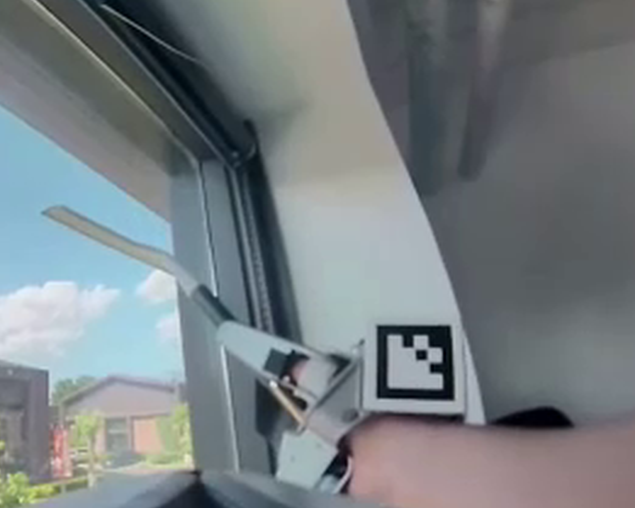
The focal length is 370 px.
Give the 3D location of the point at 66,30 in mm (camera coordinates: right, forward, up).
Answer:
(-283, 355, 296)

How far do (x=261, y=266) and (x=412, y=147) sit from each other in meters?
0.879

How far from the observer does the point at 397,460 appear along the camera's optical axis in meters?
0.247

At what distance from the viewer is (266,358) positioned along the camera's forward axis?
0.931 ft

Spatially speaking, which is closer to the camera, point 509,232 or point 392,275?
point 392,275

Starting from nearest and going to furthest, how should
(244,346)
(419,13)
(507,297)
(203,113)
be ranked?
1. (244,346)
2. (203,113)
3. (419,13)
4. (507,297)

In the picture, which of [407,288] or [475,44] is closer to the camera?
[407,288]

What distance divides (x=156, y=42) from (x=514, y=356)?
1283 mm

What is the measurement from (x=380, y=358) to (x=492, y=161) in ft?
4.514

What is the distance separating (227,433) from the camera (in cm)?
52.0

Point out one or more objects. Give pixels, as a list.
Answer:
- squeegee (130,251)

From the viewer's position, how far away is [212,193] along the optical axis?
66.0cm

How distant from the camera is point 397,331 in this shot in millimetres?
271

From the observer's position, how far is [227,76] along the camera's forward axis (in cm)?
63.6

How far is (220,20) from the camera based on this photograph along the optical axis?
0.532 meters

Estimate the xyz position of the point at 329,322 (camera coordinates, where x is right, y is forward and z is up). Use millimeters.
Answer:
(22, 605, -108)

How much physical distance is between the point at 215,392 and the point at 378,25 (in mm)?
872

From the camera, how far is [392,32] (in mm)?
876
